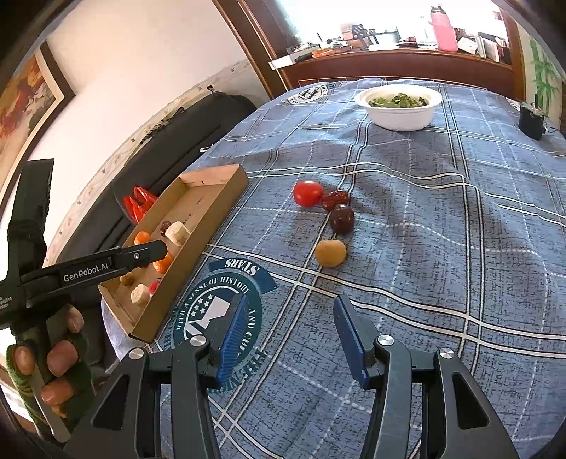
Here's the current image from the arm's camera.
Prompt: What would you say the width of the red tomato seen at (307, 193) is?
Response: Somewhere near 3.4 cm.

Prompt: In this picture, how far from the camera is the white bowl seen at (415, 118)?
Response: Its depth is about 24.1 cm.

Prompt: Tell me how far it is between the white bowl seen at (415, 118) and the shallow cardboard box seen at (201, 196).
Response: The distance is about 39.3 cm.

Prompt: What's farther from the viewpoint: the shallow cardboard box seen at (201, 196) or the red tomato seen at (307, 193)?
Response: the shallow cardboard box

